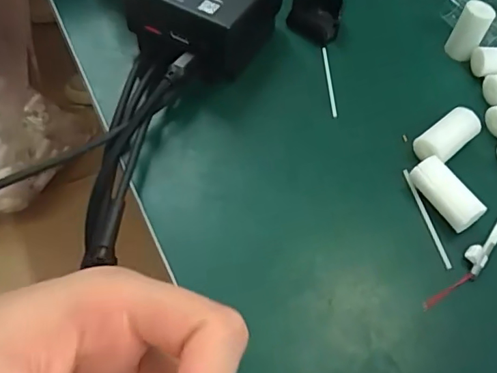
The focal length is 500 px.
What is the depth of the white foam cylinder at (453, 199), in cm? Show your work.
Edge pixels: (420, 162), (475, 223)
Real span ~ 4.5 cm
Apparent span = sqrt((475 - 420)**2 + (223 - 162)**2) = 82 px
Depth = focal length * real span / apparent span = 500 * 4.5 / 82 = 27.4 cm
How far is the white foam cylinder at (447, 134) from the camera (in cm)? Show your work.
Edge pixels: (418, 159), (475, 114)
Real span ~ 4.4 cm
Apparent span = sqrt((475 - 418)**2 + (159 - 114)**2) = 73 px
Depth = focal length * real span / apparent span = 500 * 4.4 / 73 = 30.1 cm
